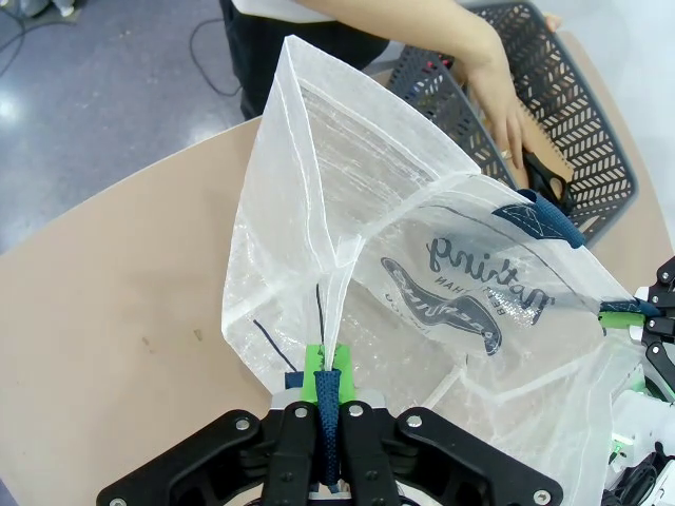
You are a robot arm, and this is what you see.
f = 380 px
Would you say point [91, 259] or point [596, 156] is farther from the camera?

point [596, 156]

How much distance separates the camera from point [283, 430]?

about 9.4 centimeters

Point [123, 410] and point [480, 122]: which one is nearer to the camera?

point [480, 122]

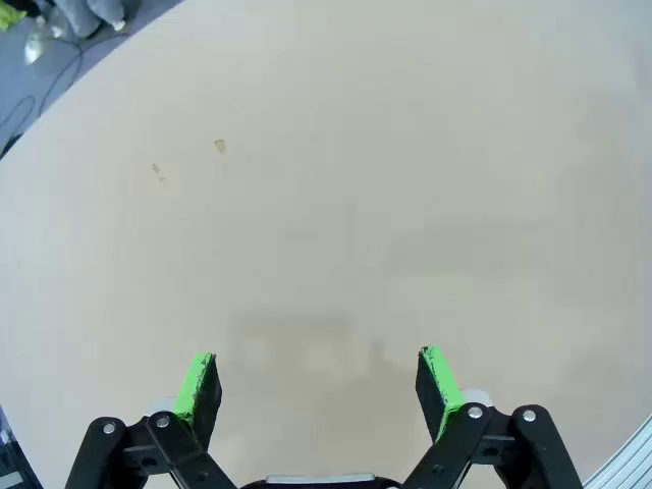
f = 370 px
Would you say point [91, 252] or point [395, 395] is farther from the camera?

point [91, 252]

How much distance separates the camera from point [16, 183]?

about 29.6 centimeters

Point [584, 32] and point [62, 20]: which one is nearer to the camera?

point [584, 32]

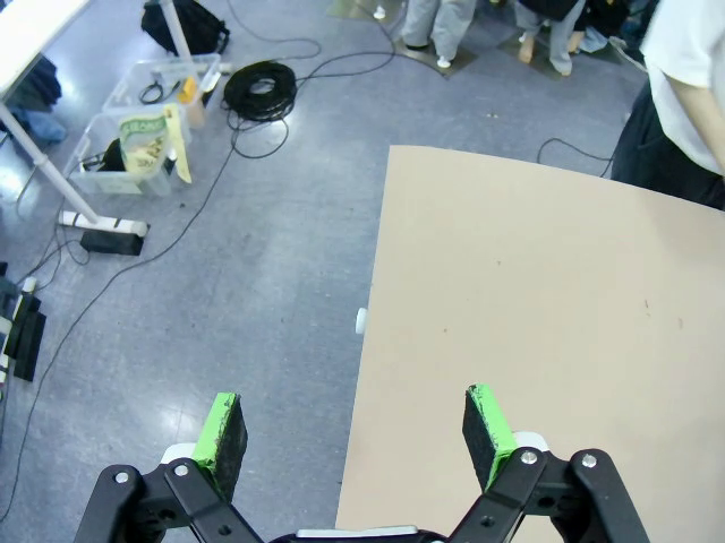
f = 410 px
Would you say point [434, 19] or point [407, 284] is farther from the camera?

point [434, 19]

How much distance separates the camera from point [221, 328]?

about 137.6 centimeters

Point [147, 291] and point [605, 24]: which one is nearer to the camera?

point [147, 291]

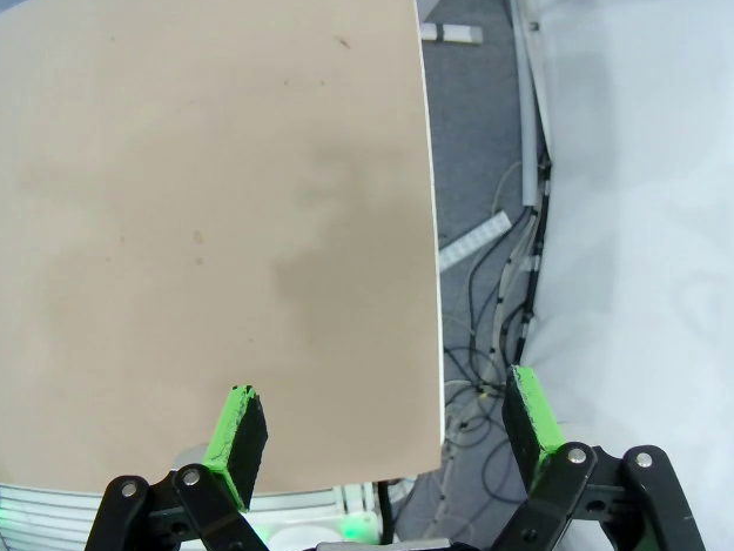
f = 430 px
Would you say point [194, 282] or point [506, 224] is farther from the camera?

point [506, 224]

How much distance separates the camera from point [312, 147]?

about 38.0 centimeters

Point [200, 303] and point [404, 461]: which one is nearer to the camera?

point [200, 303]

